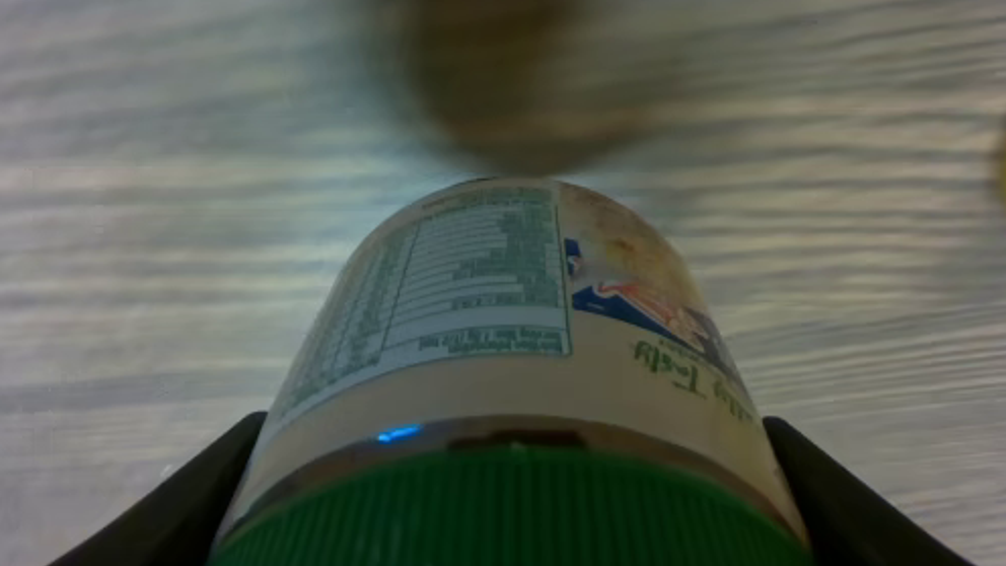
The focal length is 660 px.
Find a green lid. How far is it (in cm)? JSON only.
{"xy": [512, 510], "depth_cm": 5.7}
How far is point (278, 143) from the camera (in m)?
0.15
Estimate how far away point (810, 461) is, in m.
0.08
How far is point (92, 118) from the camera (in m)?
0.14
